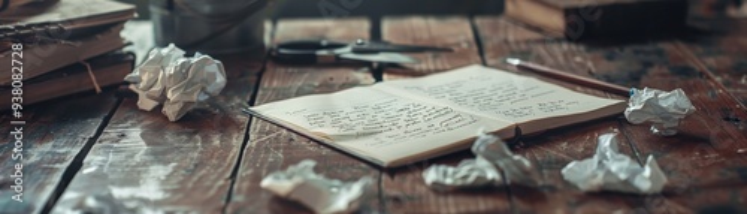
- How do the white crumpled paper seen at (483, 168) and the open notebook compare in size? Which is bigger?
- the open notebook
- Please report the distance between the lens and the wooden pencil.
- 1.31 meters
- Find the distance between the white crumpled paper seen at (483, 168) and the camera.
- 1.06 meters
